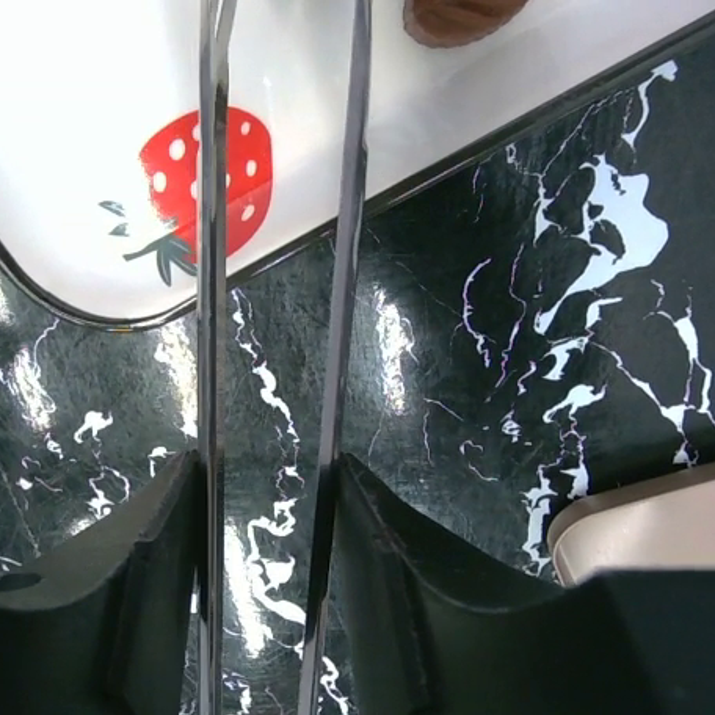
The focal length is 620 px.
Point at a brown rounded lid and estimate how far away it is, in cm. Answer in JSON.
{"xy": [435, 22], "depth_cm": 16.3}
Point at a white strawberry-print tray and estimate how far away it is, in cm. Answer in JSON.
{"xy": [52, 108], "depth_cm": 19.3}
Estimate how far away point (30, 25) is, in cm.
18.2
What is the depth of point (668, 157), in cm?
17.9
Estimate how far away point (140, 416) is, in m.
0.255
